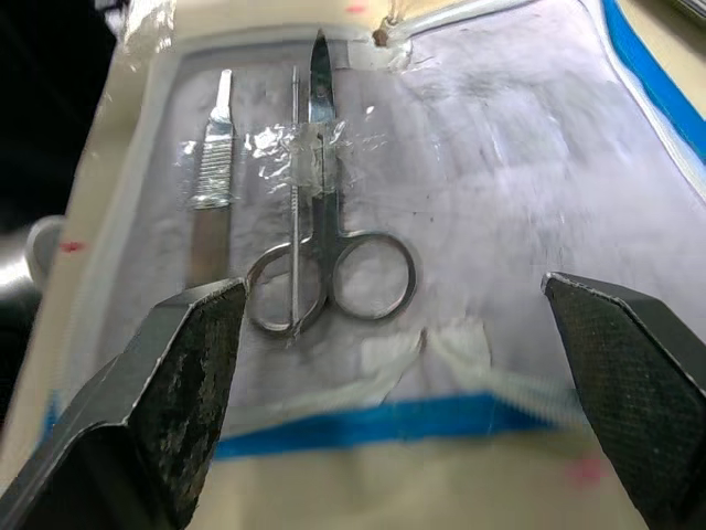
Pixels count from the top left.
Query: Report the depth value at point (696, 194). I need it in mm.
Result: 118 mm
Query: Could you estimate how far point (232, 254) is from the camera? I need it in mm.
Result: 124 mm
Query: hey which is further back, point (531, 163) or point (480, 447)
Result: point (531, 163)
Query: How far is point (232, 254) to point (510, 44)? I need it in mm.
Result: 131 mm
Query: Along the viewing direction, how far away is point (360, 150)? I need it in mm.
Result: 143 mm
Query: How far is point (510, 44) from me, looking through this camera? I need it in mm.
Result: 163 mm
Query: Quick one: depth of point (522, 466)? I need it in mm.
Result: 87 mm
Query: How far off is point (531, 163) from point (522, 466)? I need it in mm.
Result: 88 mm
